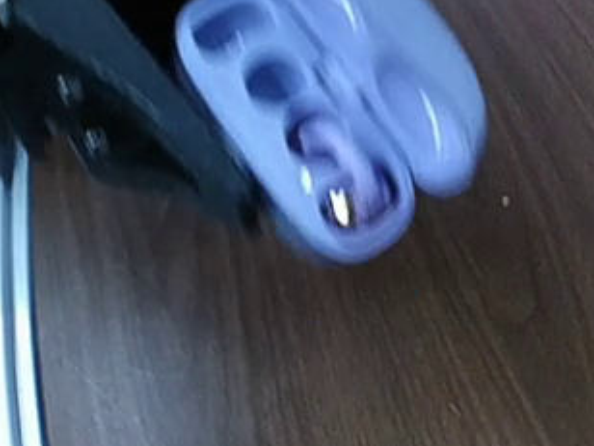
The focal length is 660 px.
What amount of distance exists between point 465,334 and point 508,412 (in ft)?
0.158

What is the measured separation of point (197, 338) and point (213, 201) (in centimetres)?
21.6

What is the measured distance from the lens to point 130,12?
17.6cm

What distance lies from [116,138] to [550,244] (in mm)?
273

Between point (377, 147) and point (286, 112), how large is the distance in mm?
19

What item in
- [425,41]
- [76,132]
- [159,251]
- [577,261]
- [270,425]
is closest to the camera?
[425,41]

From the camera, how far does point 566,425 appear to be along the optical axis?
309mm

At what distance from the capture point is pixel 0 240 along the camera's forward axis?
1.285ft

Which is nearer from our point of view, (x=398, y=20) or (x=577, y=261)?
(x=398, y=20)

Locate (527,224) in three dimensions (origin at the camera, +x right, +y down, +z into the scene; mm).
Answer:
(135, 3, 368)

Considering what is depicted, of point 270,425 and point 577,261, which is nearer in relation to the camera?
point 270,425

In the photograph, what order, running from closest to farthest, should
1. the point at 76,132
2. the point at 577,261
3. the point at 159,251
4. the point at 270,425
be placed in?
the point at 76,132, the point at 270,425, the point at 577,261, the point at 159,251

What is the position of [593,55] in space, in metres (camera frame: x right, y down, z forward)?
(0.214, -0.118, 0.427)

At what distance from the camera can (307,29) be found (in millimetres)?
135

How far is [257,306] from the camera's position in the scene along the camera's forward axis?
35.9 cm

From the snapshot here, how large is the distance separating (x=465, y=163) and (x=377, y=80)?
2.5 centimetres

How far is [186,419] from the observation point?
33.1 cm

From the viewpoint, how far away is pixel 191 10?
13.3cm

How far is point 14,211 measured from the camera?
40.4 cm

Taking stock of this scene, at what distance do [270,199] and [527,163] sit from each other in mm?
294

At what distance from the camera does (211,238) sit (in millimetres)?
382

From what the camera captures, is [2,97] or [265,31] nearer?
[265,31]

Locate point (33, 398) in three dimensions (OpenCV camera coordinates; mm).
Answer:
(-147, 101, 340)
